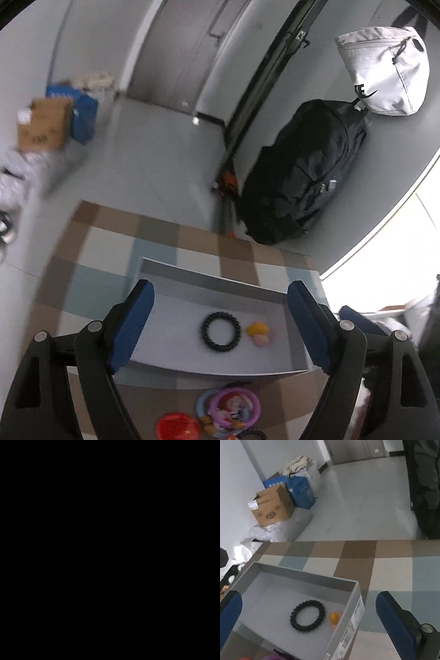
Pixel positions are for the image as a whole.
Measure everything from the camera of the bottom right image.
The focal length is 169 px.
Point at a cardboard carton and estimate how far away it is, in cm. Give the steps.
Location: (273, 508)
Opposite edges: (253, 515), (290, 497)
Size in the image = √((290 - 253)² + (515 - 497)²) = 41 px
Actual size ≈ 30.3 cm
Distance = focal length × actual size / size in the image = 169 × 30.3 / 41 = 124.9 cm
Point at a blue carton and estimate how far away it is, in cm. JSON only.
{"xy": [302, 491], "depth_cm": 137.7}
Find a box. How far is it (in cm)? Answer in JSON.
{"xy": [356, 597], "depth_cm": 16.8}
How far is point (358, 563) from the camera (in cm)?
27.3
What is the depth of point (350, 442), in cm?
204.6
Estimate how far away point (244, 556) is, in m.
1.117
